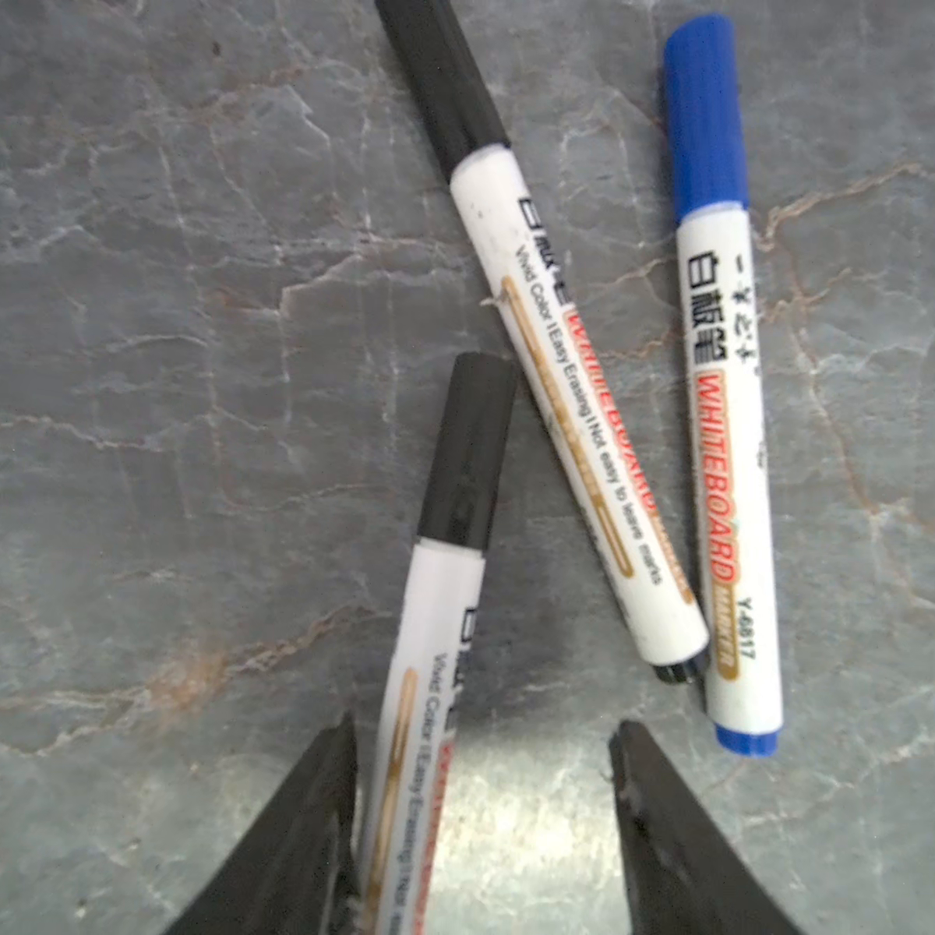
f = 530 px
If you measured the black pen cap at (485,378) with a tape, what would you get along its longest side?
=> roughly 0.034 meters
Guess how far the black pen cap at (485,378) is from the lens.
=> roughly 0.101 meters
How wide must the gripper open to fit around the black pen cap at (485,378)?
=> roughly 0.013 meters
